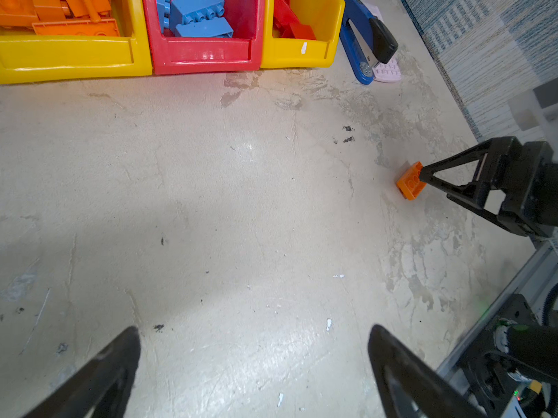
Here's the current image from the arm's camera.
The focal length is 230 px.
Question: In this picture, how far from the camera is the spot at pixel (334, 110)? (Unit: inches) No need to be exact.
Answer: About 14 in.

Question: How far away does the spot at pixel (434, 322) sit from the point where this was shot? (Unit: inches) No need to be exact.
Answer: Its depth is about 13 in.

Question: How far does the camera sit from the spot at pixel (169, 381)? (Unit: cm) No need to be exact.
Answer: Around 18 cm.

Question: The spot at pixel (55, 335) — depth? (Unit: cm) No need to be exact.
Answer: It's roughly 15 cm from the lens.

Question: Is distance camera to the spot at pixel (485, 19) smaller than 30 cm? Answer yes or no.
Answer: No

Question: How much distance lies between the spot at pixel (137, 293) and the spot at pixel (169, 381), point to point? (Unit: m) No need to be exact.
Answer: 0.07 m

